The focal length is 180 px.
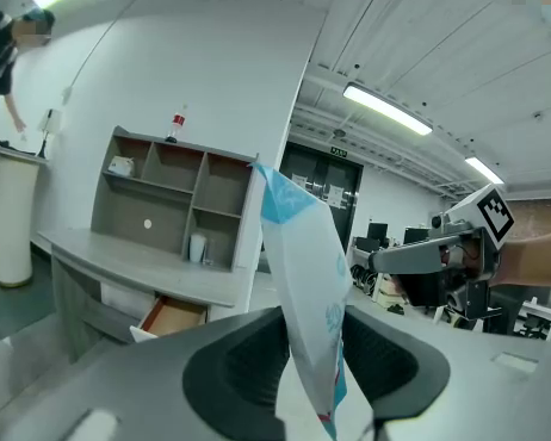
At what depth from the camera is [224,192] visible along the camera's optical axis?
100.3cm

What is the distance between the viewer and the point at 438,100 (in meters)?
1.420

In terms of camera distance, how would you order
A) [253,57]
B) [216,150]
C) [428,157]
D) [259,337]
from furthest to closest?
1. [428,157]
2. [253,57]
3. [216,150]
4. [259,337]

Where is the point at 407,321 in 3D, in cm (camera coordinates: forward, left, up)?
(180.4, -170.1, -139.7)

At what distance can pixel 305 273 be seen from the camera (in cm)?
8.2

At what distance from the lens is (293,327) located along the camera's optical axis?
78 millimetres

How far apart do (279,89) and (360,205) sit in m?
3.293

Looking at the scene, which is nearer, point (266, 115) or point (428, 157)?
point (266, 115)

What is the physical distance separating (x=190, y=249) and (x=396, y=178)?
14.727 feet

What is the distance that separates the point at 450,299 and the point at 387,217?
4233mm

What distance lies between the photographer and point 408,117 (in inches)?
58.84

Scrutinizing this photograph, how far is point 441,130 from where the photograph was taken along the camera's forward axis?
6.091 feet

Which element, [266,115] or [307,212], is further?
[266,115]

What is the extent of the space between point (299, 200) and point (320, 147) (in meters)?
3.975

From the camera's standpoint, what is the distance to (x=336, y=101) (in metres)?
2.291

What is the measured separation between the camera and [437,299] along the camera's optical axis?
16.3cm

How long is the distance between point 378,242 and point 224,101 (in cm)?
294.7

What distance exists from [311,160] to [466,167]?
3415 millimetres

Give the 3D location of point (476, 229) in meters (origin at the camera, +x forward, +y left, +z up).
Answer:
(0.121, -0.216, -0.011)

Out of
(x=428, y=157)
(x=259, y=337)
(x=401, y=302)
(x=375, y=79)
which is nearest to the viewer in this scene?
(x=259, y=337)

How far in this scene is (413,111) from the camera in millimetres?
1835

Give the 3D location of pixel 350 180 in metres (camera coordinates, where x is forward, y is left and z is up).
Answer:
(3.754, -1.658, 0.920)
